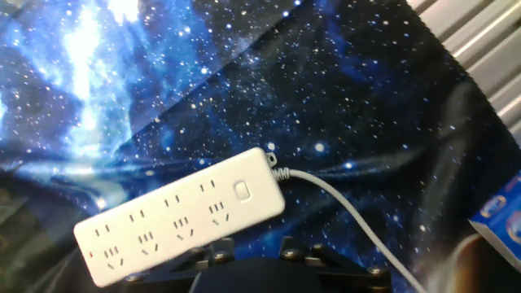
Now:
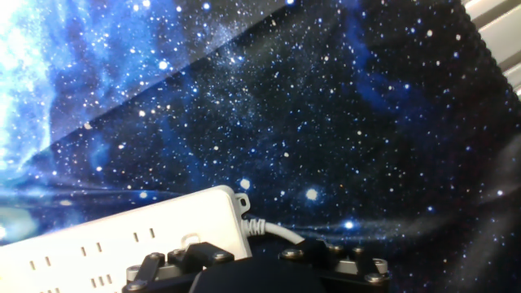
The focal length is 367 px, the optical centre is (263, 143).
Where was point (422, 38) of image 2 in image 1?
[381, 27]
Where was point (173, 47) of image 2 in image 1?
[210, 57]
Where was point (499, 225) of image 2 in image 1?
[456, 151]
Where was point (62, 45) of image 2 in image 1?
[132, 66]
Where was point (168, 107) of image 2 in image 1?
[211, 99]
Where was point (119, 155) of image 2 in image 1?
[181, 138]
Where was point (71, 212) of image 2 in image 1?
[151, 182]
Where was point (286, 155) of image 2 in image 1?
[297, 122]
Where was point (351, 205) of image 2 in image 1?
[348, 151]
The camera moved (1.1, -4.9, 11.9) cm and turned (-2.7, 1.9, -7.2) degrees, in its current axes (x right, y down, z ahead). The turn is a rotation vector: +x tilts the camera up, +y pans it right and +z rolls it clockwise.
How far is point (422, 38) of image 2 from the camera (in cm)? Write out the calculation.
In image 1: (381, 27)
Lens distortion: small
Corrected for the turn = (381, 27) rotated by (2.7, -1.9, 7.2) degrees = (384, 24)
Disparity in x = 384 - 422 = -38 px
Pixels from centre = 384 - 263 = 121 px
Depth = (focal length · move right - pixels from centre · move ahead) / disparity = (367 · 1.1 - 121 · 11.9) / (-38) = (403.7 - 1439.9) / (-38) = -1036.2 / (-38) = 27.3 cm
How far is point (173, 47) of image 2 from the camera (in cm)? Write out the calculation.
In image 1: (210, 57)
Lens distortion: small
Corrected for the turn = (210, 57) rotated by (2.7, -1.9, 7.2) degrees = (209, 31)
Disparity in x = 209 - 173 = 36 px
Pixels from centre = 209 - 263 = -54 px
Depth = (focal length · move right - pixels from centre · move ahead) / disparity = (367 · 1.1 - (-54) · 11.9) / 36 = (403.7 - (-642.6)) / 36 = 1046.3 / 36 = 29.1 cm
